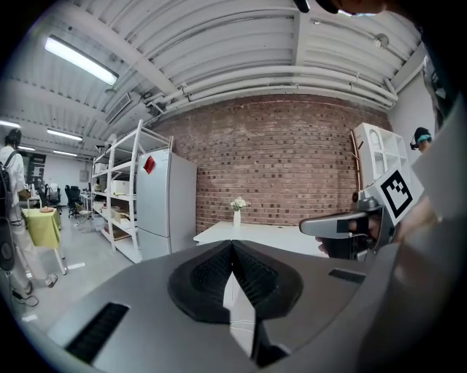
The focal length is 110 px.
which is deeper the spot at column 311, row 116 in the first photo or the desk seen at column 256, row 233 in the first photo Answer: The spot at column 311, row 116 in the first photo
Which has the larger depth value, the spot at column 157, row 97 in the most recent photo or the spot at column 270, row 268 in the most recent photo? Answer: The spot at column 157, row 97 in the most recent photo
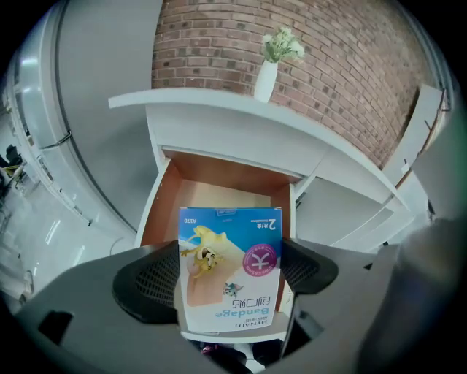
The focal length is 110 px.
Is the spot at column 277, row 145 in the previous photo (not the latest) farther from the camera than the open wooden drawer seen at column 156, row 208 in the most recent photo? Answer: Yep
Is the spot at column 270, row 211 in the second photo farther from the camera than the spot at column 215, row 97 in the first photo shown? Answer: Nope
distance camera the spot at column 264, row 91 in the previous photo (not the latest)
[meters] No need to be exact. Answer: 1.3 meters
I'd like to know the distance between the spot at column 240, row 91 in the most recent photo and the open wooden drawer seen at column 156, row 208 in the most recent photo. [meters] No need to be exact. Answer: 0.7 meters
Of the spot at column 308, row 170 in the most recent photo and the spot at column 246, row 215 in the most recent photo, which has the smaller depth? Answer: The spot at column 246, row 215 in the most recent photo
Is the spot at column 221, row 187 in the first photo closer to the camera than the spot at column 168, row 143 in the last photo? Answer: Nope
